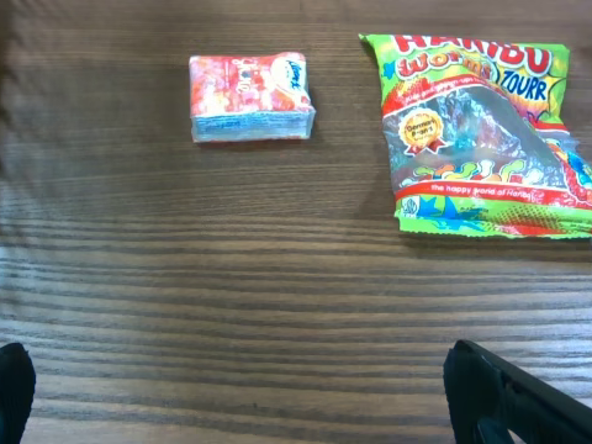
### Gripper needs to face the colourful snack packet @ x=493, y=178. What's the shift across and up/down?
right by 133 mm / up by 1 mm

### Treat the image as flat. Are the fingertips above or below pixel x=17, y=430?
above

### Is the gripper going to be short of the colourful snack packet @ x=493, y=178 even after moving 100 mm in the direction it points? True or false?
true

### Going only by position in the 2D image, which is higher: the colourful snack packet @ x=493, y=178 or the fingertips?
the colourful snack packet @ x=493, y=178

